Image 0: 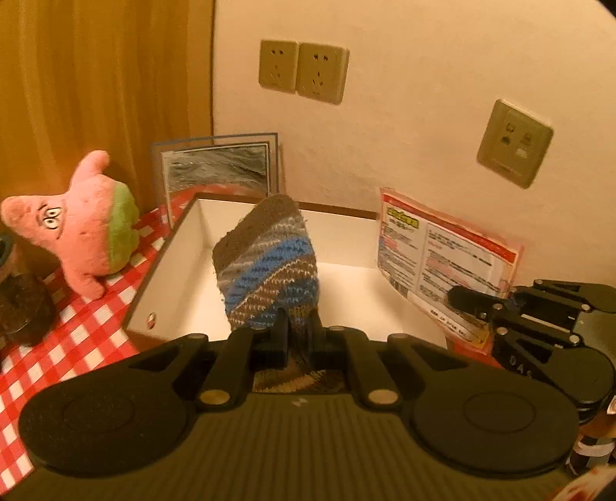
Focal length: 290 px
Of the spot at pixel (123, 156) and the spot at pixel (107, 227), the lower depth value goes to the spot at pixel (107, 227).
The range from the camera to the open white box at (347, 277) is 0.464 metres.
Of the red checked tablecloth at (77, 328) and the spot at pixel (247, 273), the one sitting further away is the red checked tablecloth at (77, 328).
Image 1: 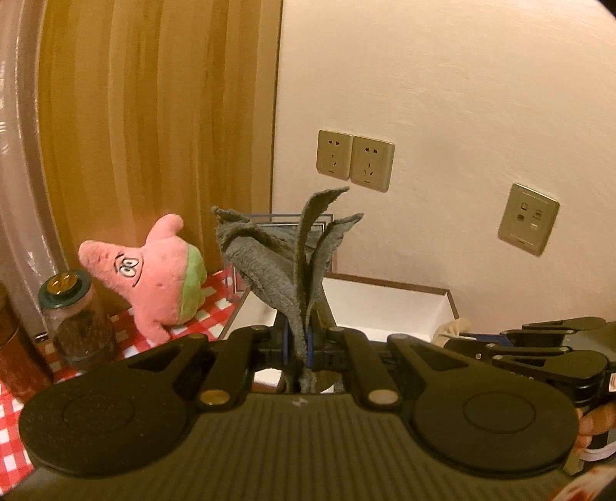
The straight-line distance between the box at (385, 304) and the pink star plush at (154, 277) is 0.400 metres.
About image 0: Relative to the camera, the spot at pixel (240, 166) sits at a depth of 0.466 metres.
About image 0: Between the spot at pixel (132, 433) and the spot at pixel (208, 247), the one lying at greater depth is the spot at pixel (208, 247).
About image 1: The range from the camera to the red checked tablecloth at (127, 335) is 0.456 metres.
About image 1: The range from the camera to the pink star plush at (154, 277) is 0.428 metres.
